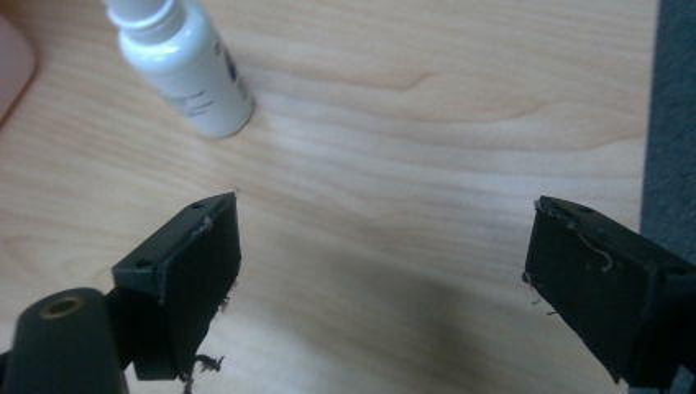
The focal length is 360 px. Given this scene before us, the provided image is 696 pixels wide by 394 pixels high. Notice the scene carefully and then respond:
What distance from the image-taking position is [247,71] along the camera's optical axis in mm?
171

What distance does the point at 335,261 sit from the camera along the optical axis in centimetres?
13.9

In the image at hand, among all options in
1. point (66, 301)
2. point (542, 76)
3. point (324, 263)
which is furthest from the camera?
point (542, 76)

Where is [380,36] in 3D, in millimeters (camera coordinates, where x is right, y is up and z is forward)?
(16, 77, 172)

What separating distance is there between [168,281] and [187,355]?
0.018 metres

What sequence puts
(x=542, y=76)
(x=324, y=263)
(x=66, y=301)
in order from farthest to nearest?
(x=542, y=76), (x=324, y=263), (x=66, y=301)

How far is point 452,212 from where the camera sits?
0.143m

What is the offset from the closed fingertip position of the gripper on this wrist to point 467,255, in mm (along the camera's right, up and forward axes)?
(37, -16, 24)

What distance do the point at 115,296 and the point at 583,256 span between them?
92mm

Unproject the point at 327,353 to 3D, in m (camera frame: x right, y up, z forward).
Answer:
(-0.007, -0.057, 0.129)

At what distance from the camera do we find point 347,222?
14.4 cm

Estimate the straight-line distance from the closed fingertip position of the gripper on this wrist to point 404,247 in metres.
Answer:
0.033

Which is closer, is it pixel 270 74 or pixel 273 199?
pixel 273 199

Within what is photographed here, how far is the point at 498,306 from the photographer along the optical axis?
13.0 cm

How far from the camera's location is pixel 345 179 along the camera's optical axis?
0.492ft

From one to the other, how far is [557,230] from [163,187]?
0.485ft

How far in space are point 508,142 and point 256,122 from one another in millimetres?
110

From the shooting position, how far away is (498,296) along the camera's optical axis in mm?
131

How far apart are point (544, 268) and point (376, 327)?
0.065 metres

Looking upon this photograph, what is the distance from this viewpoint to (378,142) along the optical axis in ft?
0.507

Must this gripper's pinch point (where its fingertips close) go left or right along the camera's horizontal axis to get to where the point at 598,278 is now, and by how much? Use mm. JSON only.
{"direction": "right", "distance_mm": 41}

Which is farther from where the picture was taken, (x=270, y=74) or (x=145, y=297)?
(x=270, y=74)

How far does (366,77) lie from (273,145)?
0.053 meters

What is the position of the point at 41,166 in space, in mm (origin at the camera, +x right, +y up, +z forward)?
(-140, 14, 162)

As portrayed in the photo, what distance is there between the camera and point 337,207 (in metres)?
0.146

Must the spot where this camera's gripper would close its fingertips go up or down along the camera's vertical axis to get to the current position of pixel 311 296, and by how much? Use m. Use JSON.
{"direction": "down", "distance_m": 0.031}

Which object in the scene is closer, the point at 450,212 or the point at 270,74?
the point at 450,212
